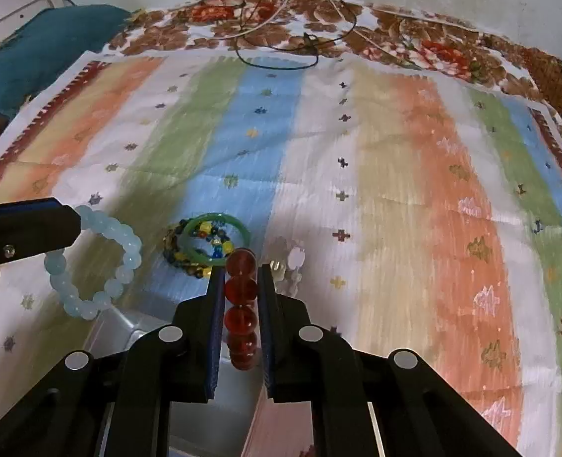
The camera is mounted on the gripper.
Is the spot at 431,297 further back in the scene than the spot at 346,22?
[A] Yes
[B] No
B

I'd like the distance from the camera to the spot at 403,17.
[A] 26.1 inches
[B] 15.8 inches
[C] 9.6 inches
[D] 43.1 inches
A

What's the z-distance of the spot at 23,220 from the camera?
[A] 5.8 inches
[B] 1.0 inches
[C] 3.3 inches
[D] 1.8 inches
C

